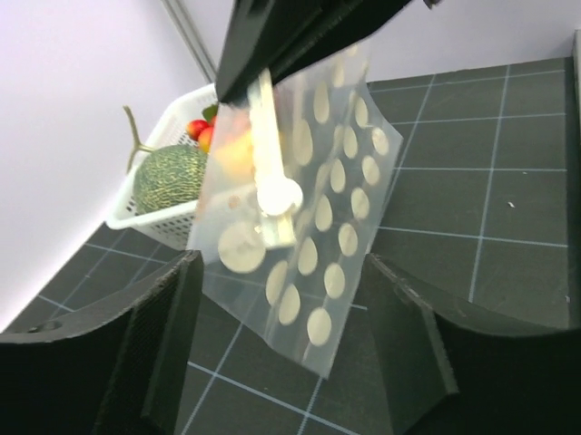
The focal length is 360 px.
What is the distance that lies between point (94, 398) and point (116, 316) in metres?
0.019

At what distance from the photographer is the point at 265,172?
0.138m

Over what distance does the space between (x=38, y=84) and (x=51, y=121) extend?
60mm

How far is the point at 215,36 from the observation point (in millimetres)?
793

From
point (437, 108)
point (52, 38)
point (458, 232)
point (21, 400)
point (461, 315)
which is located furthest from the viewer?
point (52, 38)

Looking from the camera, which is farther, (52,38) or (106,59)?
(106,59)

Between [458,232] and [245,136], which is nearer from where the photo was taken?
[245,136]

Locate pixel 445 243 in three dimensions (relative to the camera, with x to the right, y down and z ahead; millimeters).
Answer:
(158, 25, 366)

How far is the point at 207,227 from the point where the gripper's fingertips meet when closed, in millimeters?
38

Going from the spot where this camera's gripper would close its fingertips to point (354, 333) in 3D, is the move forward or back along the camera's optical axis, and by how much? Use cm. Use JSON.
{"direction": "forward", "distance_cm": 18.3}

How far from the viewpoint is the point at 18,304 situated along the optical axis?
0.562 meters

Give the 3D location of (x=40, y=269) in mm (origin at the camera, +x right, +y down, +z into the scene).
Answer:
(-423, 85, 594)

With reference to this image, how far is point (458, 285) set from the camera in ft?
1.080

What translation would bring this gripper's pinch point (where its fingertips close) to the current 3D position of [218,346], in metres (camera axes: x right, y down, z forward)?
(-0.074, 0.117, 0.228)

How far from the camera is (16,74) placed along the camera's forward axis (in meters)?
0.555

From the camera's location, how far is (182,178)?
42.2 centimetres

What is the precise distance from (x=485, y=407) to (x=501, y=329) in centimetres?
1.5

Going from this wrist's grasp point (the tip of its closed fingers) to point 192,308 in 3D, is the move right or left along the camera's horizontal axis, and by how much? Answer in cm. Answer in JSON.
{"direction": "left", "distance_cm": 3.4}

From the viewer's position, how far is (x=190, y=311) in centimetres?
13.2

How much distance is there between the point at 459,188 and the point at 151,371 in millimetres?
397

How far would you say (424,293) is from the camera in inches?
3.85

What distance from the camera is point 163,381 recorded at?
0.340 feet

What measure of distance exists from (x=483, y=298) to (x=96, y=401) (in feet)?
1.058

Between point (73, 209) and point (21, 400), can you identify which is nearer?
point (21, 400)

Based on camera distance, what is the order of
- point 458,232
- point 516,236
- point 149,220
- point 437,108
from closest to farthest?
point 516,236 < point 458,232 < point 149,220 < point 437,108

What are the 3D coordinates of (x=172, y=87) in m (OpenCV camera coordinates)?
(-0.268, -0.297, 0.796)

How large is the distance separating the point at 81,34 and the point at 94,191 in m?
0.281
